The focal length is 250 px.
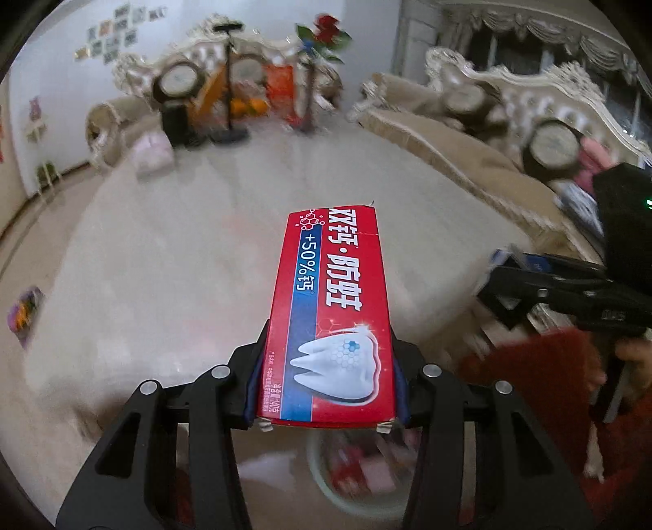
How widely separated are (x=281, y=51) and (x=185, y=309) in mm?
2189

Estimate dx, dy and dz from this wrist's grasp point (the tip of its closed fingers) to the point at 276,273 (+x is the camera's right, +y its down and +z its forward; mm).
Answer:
(-46, -26, 100)

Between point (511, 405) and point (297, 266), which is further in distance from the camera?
point (297, 266)

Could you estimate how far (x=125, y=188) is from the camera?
0.355 metres

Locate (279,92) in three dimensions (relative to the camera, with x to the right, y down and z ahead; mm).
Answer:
(-159, -587, 701)

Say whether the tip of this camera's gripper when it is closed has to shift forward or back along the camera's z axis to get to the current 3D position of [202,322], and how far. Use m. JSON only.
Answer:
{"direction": "forward", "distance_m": 0.052}

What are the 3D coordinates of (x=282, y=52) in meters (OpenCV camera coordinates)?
(-0.351, -1.715, 1.469)

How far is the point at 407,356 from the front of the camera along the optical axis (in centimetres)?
7.9

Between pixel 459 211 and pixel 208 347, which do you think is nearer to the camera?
pixel 208 347

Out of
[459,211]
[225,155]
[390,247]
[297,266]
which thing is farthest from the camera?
[225,155]

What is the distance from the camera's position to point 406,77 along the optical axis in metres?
2.437

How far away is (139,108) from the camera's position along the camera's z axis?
113.9 cm

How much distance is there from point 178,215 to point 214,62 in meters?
1.944

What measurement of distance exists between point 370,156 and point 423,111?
1.279 m

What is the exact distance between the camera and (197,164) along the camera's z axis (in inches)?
16.82

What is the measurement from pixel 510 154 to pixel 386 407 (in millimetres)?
1512

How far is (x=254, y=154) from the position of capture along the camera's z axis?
471 mm

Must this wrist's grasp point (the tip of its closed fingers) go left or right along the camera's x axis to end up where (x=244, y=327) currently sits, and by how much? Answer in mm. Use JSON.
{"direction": "left", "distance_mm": 63}

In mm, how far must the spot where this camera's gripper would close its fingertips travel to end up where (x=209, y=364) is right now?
96

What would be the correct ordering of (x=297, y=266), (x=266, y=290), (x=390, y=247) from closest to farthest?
(x=297, y=266) → (x=266, y=290) → (x=390, y=247)

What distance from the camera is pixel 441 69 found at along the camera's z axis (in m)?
1.283

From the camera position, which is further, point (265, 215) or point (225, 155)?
point (225, 155)

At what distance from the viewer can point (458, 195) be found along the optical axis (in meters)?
0.415

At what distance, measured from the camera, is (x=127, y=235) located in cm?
25.4

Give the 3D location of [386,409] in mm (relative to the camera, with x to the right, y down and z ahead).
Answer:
(19, 44, 66)

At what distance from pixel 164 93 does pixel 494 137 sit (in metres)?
2.175

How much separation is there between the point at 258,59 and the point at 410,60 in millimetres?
2114
